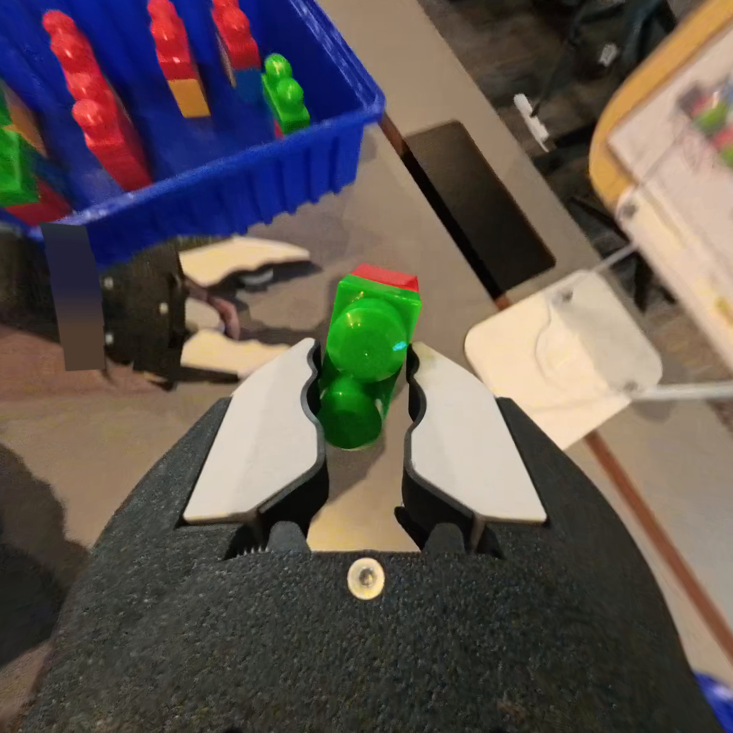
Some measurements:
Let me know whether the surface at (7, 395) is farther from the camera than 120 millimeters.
yes
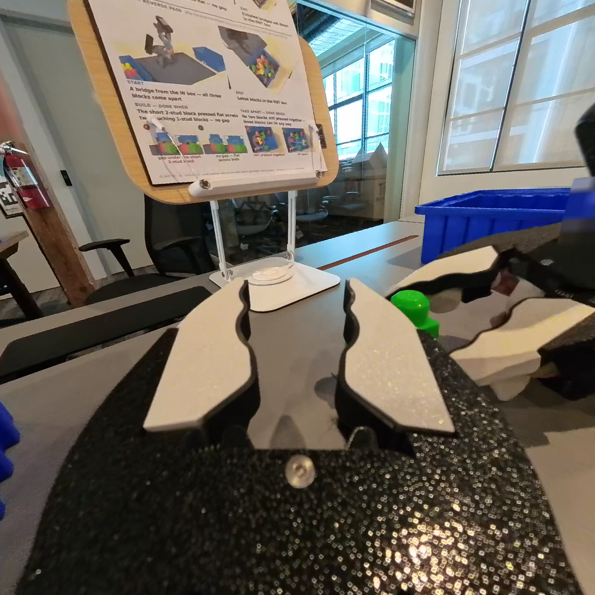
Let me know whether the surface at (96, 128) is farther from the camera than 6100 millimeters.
no
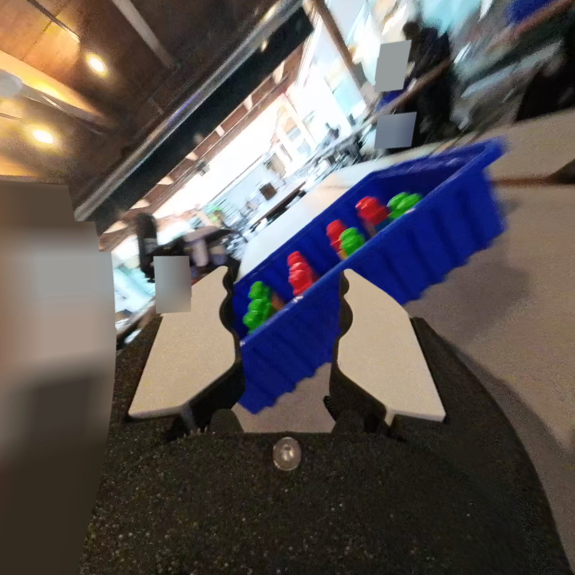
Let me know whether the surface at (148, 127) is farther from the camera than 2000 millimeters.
yes
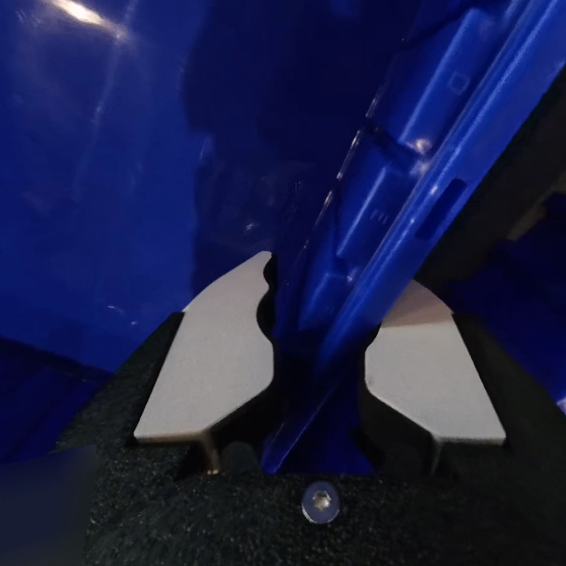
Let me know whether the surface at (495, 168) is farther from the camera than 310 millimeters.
no
